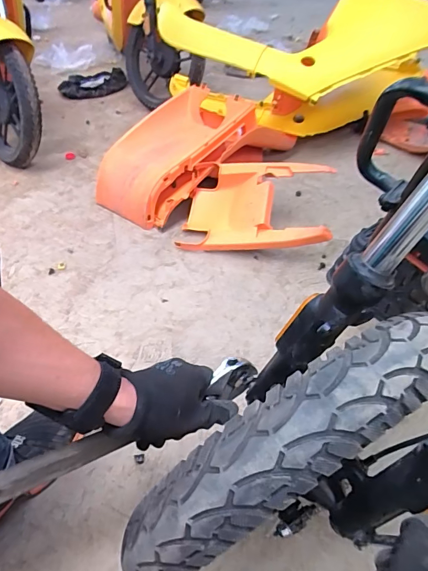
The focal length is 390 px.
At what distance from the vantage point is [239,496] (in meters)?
0.238

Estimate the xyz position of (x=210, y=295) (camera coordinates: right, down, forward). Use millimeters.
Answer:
(-8, 22, 869)

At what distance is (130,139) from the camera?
3.733 ft

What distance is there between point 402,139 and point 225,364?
1264 mm

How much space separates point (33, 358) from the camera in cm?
28.3

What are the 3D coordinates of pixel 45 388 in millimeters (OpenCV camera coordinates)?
(-129, 79, 296)

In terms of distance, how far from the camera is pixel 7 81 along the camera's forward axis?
1.227 metres

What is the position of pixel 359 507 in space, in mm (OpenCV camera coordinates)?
(131, 201, 357)

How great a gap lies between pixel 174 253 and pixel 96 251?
0.204 m

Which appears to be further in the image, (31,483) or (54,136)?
(54,136)

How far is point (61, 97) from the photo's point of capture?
1.862 m

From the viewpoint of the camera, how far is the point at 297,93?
1231 mm

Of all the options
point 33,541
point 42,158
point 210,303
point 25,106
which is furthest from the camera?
point 42,158

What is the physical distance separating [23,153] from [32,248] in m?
0.407

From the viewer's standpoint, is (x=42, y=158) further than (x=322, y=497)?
Yes

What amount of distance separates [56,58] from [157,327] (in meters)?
2.183

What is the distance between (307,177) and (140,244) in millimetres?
552

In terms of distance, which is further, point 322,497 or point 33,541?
point 33,541

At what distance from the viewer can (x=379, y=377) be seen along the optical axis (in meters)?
0.253

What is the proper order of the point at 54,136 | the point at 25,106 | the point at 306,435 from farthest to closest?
the point at 54,136, the point at 25,106, the point at 306,435

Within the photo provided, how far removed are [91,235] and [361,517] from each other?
0.904 m

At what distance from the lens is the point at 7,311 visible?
0.887 feet

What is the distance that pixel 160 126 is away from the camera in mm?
1189
